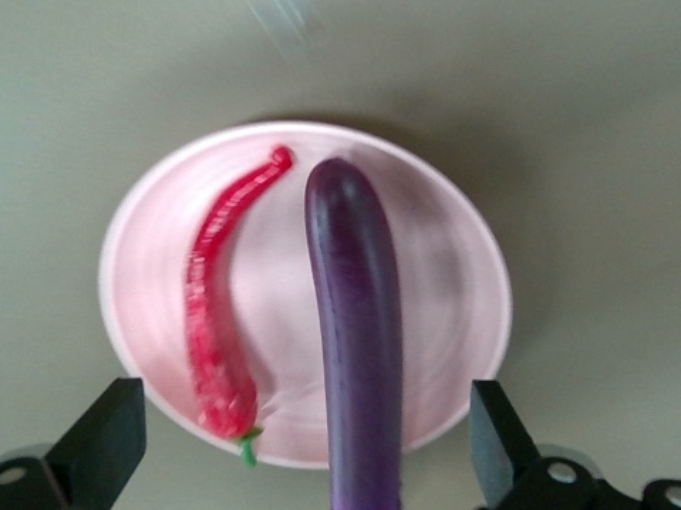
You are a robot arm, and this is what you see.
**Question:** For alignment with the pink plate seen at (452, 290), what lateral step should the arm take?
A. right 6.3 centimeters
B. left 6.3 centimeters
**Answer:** A

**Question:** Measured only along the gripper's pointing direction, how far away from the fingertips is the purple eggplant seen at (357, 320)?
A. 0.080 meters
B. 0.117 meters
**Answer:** A

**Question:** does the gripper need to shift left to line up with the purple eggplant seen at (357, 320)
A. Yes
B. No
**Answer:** B

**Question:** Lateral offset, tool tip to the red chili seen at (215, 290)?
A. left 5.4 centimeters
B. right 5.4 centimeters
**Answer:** A

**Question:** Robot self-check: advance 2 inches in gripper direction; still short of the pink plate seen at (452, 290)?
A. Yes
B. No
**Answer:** A

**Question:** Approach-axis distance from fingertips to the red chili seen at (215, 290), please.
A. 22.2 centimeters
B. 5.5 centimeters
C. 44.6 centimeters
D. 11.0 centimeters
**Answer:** D

